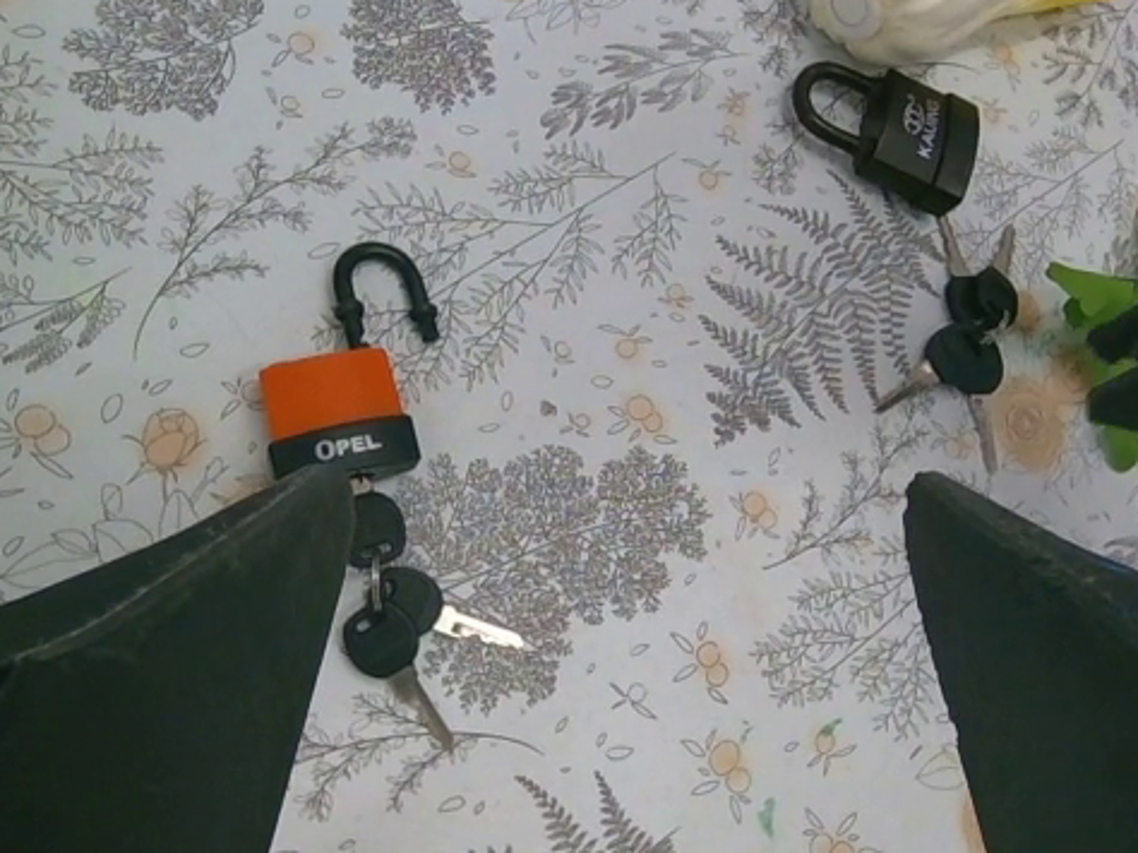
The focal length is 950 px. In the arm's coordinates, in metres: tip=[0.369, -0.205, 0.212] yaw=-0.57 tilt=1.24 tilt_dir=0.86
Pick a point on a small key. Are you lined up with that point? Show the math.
Small key: at (378, 546)
Going straight down, the gripper lands at: (414, 596)
Gap right in the picture ≈ -0.015 m
Gap up in the picture ≈ 0.014 m
Picture right, in the arm's axes = (cos(yaw), sin(yaw)) = (cos(-0.57), sin(-0.57)) = (0.842, -0.540)
Picture up, in the arm's axes = (-sin(yaw), cos(yaw)) = (0.540, 0.842)
Move = gap right · picture right + gap up · picture up = -0.015 · (0.842, -0.540) + 0.014 · (0.540, 0.842) = (-0.005, 0.020) m
Target = tip + move = (0.369, -0.205) + (-0.005, 0.020) = (0.364, -0.185) m
Length of the move = √((-0.005)² + 0.020²) = 0.021 m
Lined up (within 0.02 m)? 0.021 ≥ 0.02, so no
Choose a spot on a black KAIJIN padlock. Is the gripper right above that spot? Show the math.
Black KAIJIN padlock: at (911, 145)
Going straight down, the gripper lands at: (414, 596)
Gap right in the picture ≈ 0.198 m
Gap up in the picture ≈ 0.204 m
Picture right, in the arm's axes = (cos(yaw), sin(yaw)) = (cos(-0.57), sin(-0.57)) = (0.842, -0.540)
Picture up, in the arm's axes = (-sin(yaw), cos(yaw)) = (0.540, 0.842)
Move = gap right · picture right + gap up · picture up = 0.198 · (0.842, -0.540) + 0.204 · (0.540, 0.842) = (0.277, 0.065) m
Target = tip + move = (0.369, -0.205) + (0.277, 0.065) = (0.646, -0.140) m
Length of the move = √(0.277² + 0.065²) = 0.285 m
Lined up (within 0.02 m)? 0.285 ≥ 0.02, so no
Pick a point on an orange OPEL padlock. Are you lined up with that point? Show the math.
Orange OPEL padlock: at (330, 404)
Going straight down, the gripper lands at: (414, 596)
Gap right in the picture ≈ -0.035 m
Gap up in the picture ≈ 0.056 m
Picture right, in the arm's axes = (cos(yaw), sin(yaw)) = (cos(-0.57), sin(-0.57)) = (0.842, -0.540)
Picture up, in the arm's axes = (-sin(yaw), cos(yaw)) = (0.540, 0.842)
Move = gap right · picture right + gap up · picture up = -0.035 · (0.842, -0.540) + 0.056 · (0.540, 0.842) = (0.001, 0.066) m
Target = tip + move = (0.369, -0.205) + (0.001, 0.066) = (0.370, -0.139) m
Length of the move = √(0.001² + 0.066²) = 0.066 m
Lined up (within 0.02 m)? 0.066 ≥ 0.02, so no
